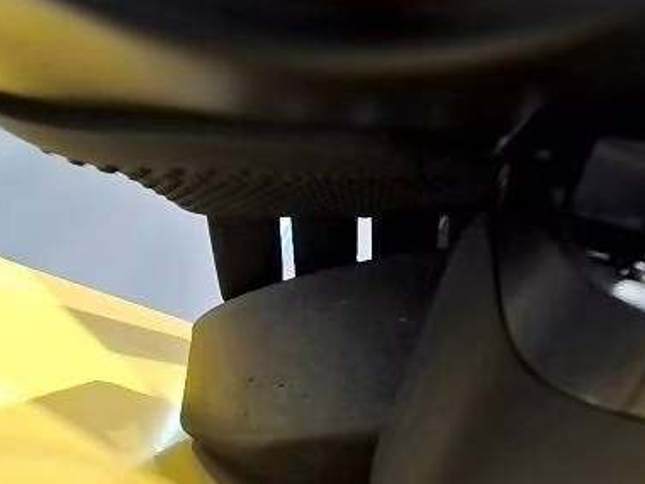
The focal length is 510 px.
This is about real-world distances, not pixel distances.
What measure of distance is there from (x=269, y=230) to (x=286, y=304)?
0.083ft

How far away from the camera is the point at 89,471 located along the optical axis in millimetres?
104

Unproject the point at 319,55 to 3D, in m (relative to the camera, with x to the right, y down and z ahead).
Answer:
(0.000, -0.017, 0.052)

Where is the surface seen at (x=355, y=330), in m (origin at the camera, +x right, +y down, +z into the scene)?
(0.006, 0.016, 0.090)

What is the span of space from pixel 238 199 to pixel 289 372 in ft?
0.12

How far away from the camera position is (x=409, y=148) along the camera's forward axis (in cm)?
6.0

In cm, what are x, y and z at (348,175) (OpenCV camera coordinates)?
(0.3, -0.8, 6.5)

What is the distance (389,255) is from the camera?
3.73 inches

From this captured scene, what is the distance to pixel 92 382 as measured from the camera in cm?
13.6

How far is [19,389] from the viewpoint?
0.403ft

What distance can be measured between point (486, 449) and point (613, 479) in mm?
15

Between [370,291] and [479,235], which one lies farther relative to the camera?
[370,291]

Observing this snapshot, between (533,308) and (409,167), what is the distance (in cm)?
2.2

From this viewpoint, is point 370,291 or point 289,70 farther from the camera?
point 370,291

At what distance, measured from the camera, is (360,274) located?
3.70 inches

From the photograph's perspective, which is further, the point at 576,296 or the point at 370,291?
the point at 370,291

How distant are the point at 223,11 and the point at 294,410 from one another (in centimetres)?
6.7

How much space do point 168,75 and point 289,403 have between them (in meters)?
0.06

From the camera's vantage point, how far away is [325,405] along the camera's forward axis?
8.9 centimetres

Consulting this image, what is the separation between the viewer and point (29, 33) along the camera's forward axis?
55mm

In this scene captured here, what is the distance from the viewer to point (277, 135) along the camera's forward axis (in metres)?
0.06
